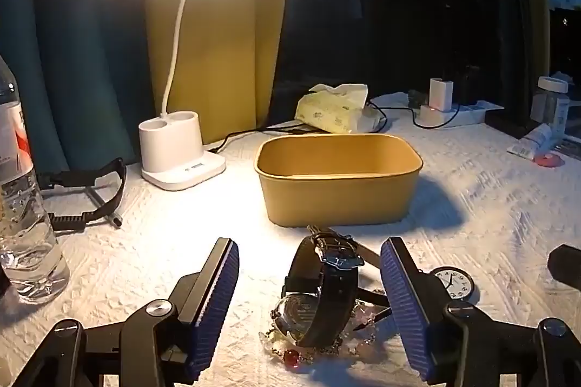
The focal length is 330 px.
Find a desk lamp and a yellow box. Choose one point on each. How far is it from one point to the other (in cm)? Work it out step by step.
Desk lamp: pixel (176, 160), depth ≈ 41.8 cm
Yellow box: pixel (317, 180), depth ≈ 28.8 cm
Difference in the image plane ≈ 18.4 cm
Depth difference = 41.8 − 28.8 = 13.0 cm
Distance = √(difference in the image plane² + depth difference²) = √(18.4² + 13.0²) = 22.5 cm
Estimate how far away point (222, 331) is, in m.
0.195
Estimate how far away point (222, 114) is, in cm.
53.3
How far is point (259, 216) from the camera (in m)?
0.334
